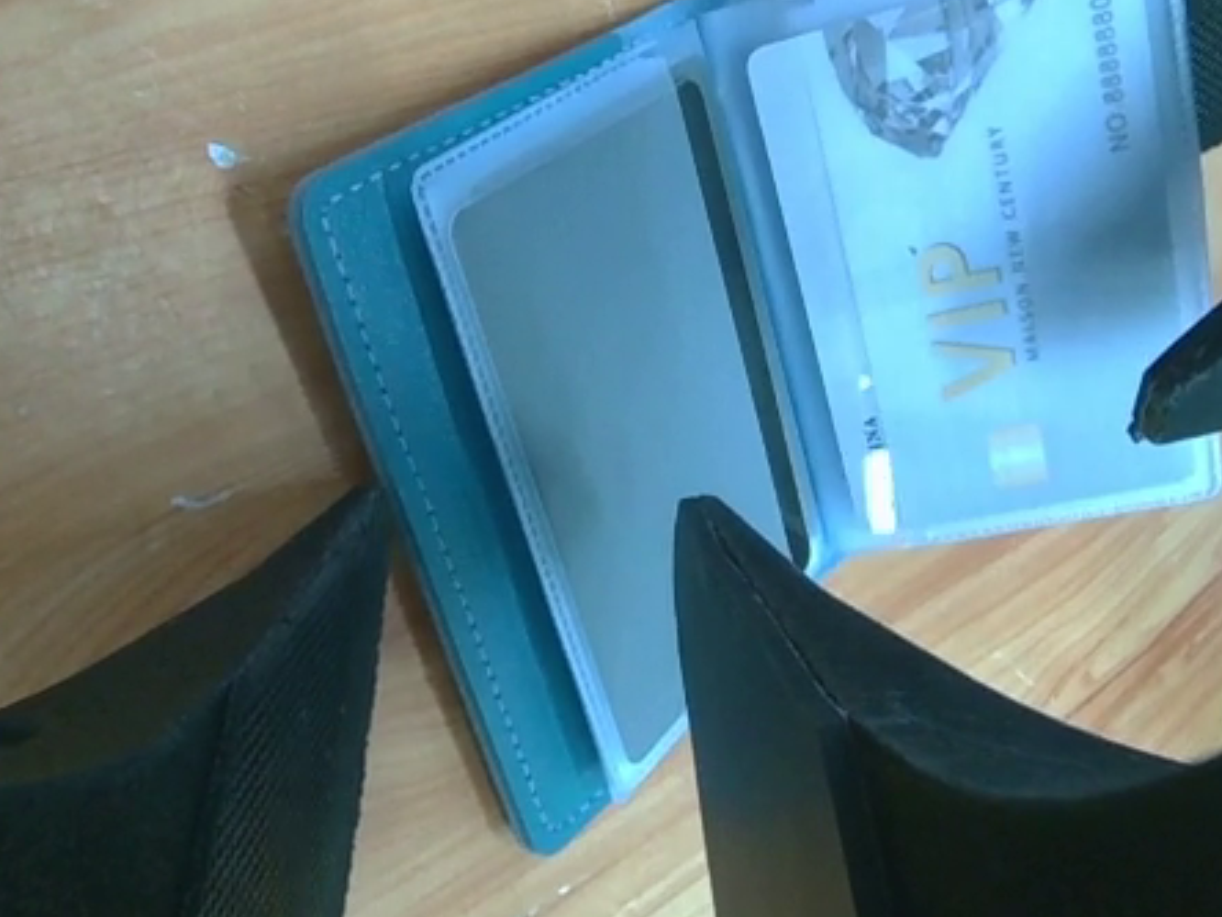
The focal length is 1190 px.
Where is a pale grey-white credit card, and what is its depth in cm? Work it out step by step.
Location: (975, 75)
Edge pixels: (796, 263), (1198, 196)
Span in the image = √((1198 - 796)² + (263 - 196)²) = 408 px
Physical span ≈ 5.6 cm
Distance from the camera = focal length × physical span / span in the image = 1190 × 5.6 / 408 = 16.3 cm
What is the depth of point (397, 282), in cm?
13.8
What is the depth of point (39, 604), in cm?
12.8
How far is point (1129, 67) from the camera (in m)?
0.160
